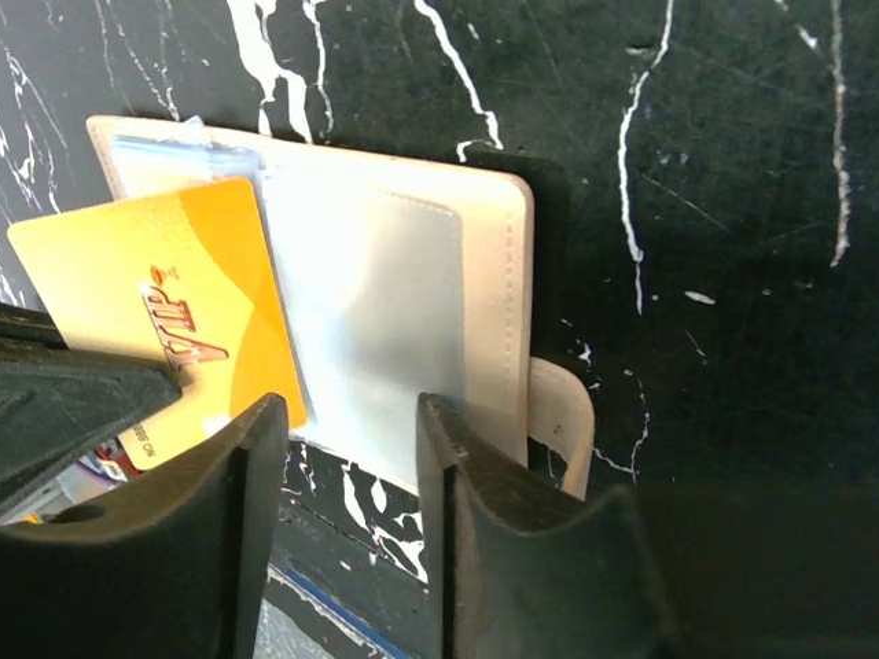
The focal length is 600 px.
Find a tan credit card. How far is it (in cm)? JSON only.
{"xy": [149, 268], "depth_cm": 14.4}
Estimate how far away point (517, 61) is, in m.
0.099
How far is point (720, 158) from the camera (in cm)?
8.6
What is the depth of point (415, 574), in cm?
21.3
